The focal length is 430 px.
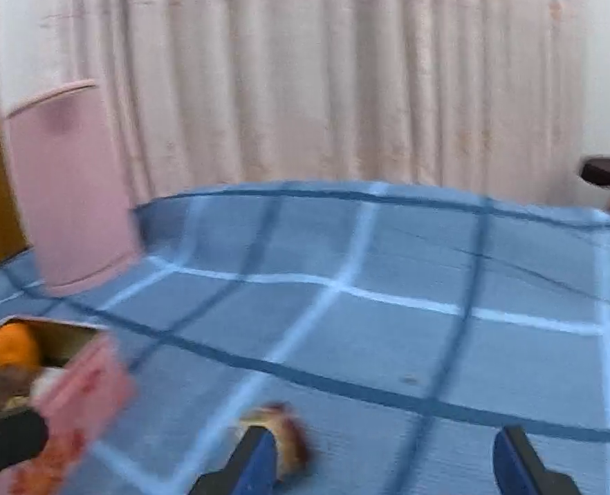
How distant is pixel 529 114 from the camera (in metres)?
1.823

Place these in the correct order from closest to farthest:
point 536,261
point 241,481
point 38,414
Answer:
point 241,481 < point 38,414 < point 536,261

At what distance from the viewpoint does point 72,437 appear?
0.199m

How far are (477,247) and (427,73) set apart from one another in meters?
1.292

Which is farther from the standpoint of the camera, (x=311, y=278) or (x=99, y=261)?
(x=99, y=261)

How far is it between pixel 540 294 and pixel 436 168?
1.351 metres

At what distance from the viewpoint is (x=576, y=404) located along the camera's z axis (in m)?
0.184

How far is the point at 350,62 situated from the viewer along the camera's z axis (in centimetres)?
129.3

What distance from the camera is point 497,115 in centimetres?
172.6

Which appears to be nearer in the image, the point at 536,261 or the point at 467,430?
the point at 467,430

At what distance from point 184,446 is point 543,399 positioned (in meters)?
0.201

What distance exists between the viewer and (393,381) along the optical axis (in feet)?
0.759

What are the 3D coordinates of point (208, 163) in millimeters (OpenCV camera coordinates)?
(-274, -241, 1162)

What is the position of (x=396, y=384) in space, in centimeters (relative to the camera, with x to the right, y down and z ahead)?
(5.2, 7.8, 22.9)

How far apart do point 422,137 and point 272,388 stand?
1.388 metres

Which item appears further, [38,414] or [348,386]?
[348,386]

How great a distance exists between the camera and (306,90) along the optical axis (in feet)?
4.095

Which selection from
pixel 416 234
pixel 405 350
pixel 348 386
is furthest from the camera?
pixel 416 234

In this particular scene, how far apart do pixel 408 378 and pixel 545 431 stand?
0.086 metres

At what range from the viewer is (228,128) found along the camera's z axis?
1130 millimetres

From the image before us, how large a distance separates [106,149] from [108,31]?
2.271 feet

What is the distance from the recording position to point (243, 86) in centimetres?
115.6

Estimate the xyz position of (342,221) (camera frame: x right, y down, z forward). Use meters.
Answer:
(0.034, -0.024, 0.392)
